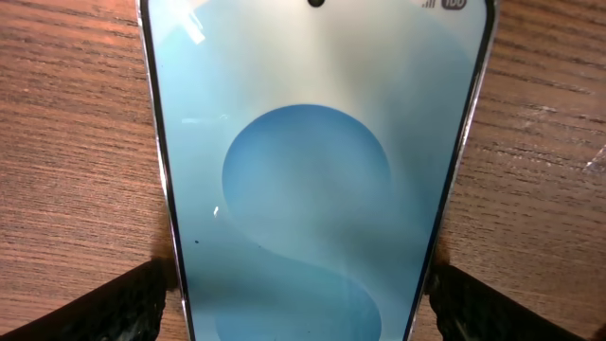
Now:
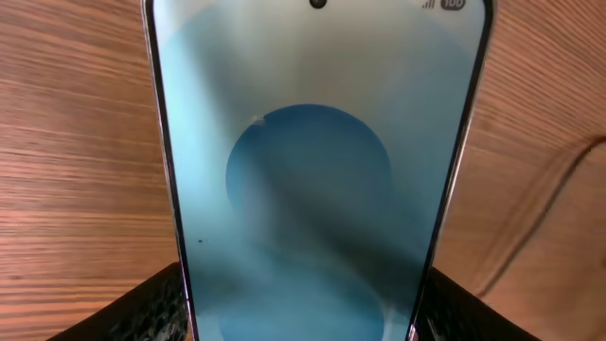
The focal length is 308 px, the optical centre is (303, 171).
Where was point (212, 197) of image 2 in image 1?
moved
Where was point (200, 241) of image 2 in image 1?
moved
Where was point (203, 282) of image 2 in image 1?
moved
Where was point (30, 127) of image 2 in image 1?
[90, 216]
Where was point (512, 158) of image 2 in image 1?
out of view
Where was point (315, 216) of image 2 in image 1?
moved
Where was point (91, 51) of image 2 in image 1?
[142, 131]
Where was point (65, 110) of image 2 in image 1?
[120, 198]
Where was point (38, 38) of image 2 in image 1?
[91, 122]
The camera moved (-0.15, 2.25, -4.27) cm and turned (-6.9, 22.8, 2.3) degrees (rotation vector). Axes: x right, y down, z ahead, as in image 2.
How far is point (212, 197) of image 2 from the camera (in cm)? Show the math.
Same point in image 1: it moved, so can't triangulate
Estimated depth ≈ 7.6 cm
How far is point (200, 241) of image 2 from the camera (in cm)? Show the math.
Same point in image 1: it moved, so can't triangulate
Estimated depth ≈ 8.1 cm
